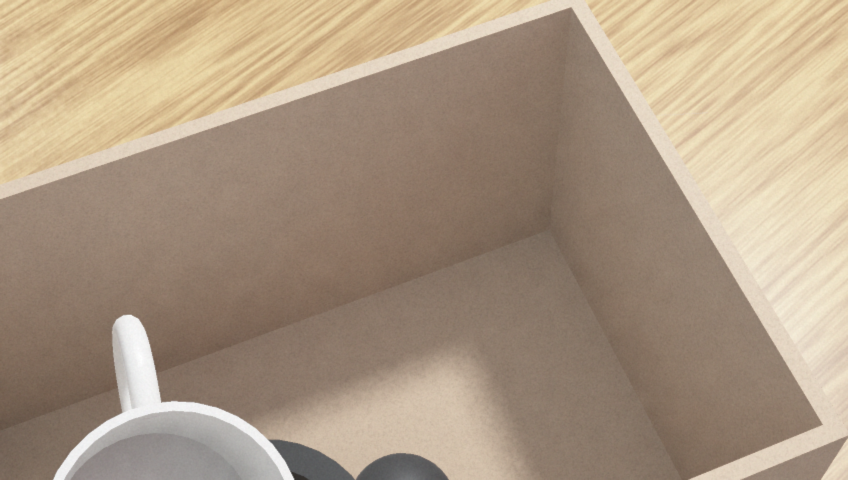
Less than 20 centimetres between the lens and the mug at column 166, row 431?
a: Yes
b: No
b

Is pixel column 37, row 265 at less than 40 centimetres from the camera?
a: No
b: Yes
a

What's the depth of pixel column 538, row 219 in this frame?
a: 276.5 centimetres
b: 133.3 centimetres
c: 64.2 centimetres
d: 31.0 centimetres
c

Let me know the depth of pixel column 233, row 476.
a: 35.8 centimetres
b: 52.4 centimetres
b

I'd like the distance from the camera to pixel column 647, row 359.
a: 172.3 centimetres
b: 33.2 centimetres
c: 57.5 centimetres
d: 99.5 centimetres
c

